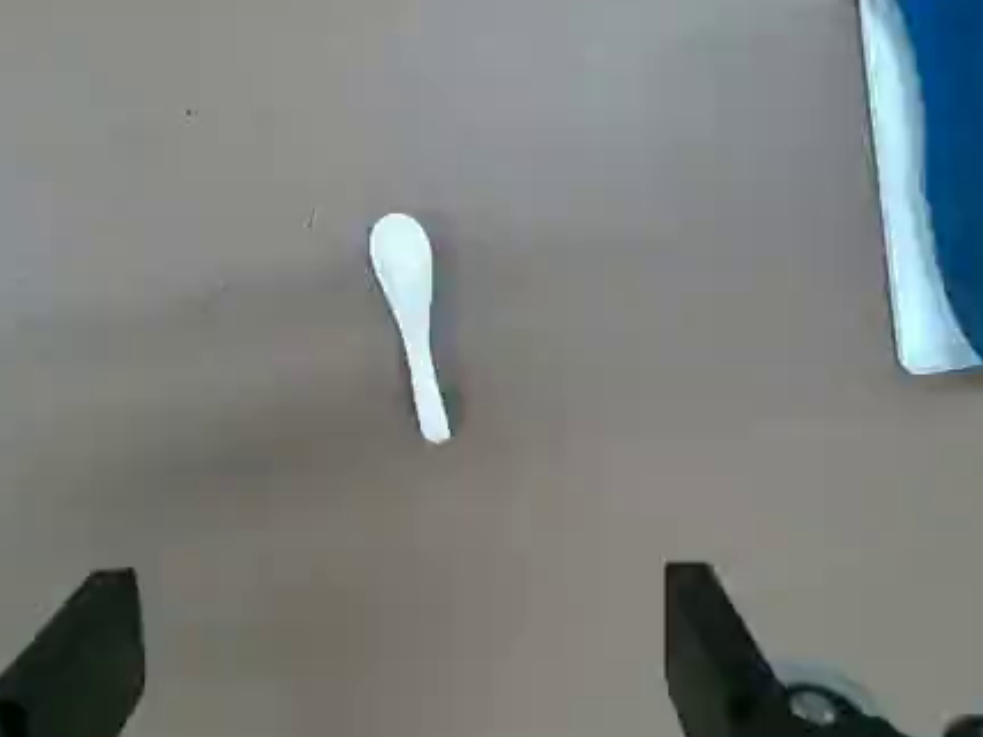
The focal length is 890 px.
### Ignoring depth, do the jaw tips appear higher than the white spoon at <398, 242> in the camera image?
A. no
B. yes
A

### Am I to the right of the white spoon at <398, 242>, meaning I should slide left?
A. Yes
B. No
A

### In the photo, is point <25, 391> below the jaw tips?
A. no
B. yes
A

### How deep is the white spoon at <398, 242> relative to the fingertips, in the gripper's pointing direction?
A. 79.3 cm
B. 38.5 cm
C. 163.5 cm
B

